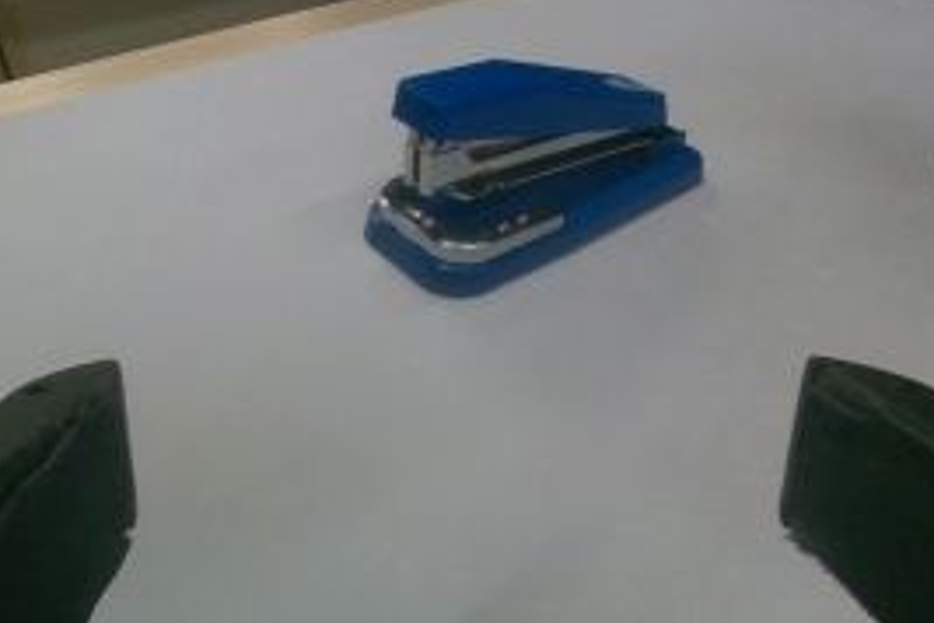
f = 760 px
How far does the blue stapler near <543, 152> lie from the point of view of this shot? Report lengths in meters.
Maybe 0.264m.

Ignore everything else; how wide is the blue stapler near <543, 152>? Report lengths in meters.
It measures about 0.069m.

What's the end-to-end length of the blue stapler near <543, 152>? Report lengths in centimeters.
It measures roughly 10.9cm.

